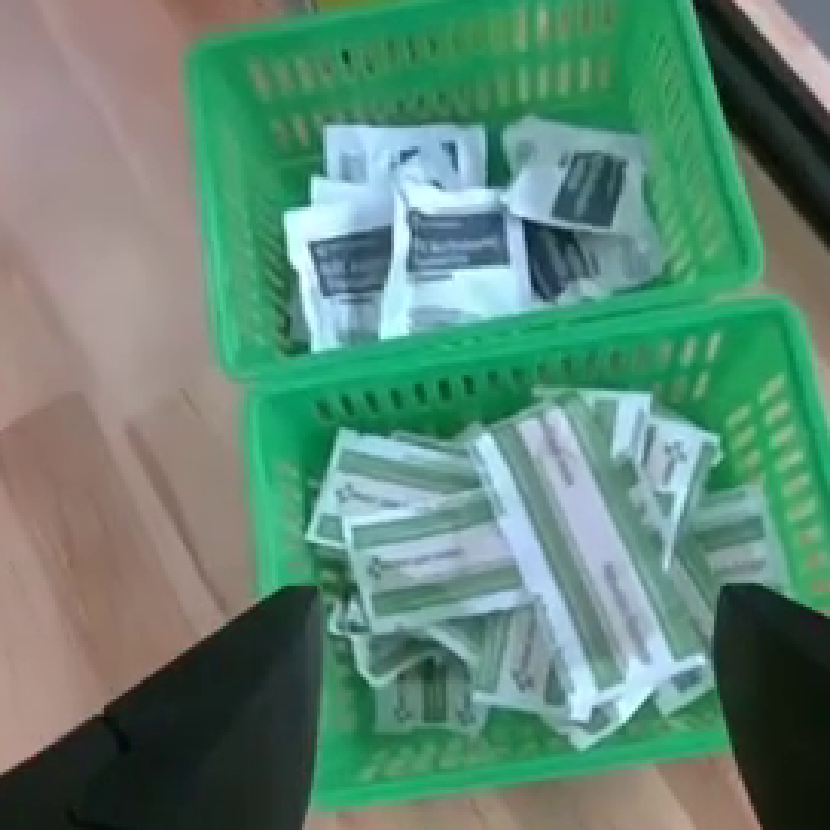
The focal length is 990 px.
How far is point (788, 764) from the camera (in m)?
0.088
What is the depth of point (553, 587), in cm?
25.6
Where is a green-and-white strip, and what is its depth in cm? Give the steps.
Position in the image: (431, 556)
Opposite edges: (356, 578), (508, 547)
Apparent size = √((508 − 356)² + (578 − 547)²) = 155 px
Physical size ≈ 4.4 cm
Depth = focal length × physical size / apparent size = 990 × 4.4 / 155 = 28.1 cm
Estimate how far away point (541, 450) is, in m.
0.267
